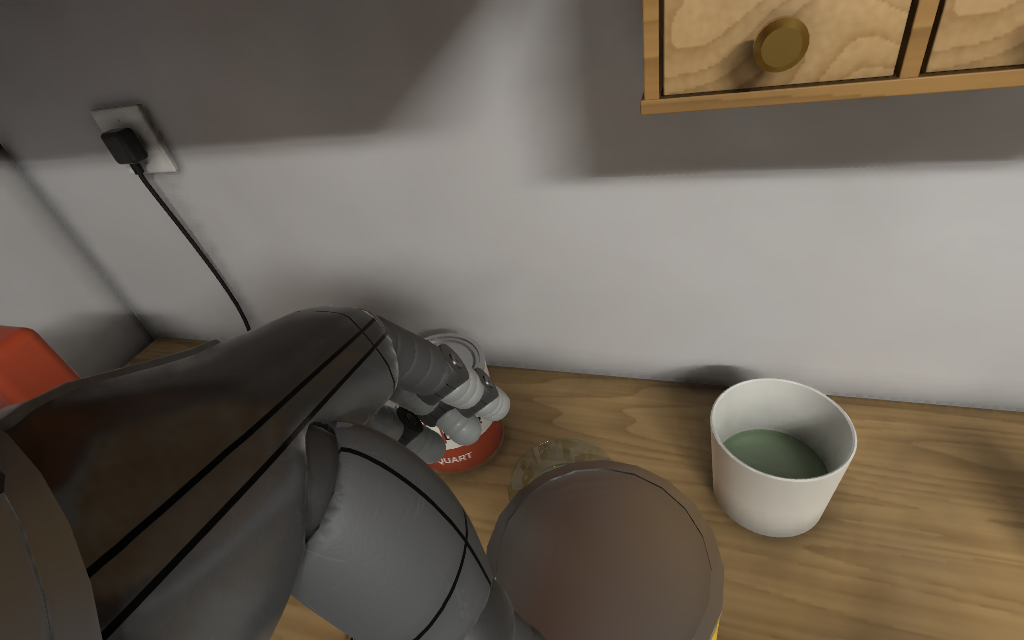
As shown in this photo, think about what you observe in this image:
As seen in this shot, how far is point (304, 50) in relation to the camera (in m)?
0.521

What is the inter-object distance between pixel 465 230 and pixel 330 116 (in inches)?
7.32

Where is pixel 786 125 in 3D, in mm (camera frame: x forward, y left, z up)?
(438, -229, 162)

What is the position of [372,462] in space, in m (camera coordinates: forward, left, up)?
(0.075, 0.020, -0.020)

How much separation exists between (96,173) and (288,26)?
0.427 metres

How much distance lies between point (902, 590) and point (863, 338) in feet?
0.771

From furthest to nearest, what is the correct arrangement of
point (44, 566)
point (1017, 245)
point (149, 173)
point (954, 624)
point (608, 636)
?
point (149, 173) > point (1017, 245) > point (954, 624) > point (608, 636) > point (44, 566)

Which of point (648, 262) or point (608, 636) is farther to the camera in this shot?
point (648, 262)

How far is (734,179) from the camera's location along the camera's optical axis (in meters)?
0.479

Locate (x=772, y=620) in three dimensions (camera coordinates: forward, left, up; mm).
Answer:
(437, -217, -250)

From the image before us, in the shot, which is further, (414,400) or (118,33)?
(118,33)

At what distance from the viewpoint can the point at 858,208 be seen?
464 millimetres

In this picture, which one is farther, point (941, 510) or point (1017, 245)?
point (941, 510)

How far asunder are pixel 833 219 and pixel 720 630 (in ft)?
1.217

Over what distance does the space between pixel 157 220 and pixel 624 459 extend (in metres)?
0.720

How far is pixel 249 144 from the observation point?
61.7cm

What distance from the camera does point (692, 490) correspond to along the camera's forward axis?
540 millimetres

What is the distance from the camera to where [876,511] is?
49.1cm

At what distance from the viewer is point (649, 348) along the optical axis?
637 mm

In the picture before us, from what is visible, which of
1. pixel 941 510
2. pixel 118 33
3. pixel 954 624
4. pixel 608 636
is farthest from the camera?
pixel 118 33

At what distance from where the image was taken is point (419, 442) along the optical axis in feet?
0.586

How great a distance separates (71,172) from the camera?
742mm

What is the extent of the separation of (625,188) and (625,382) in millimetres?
263
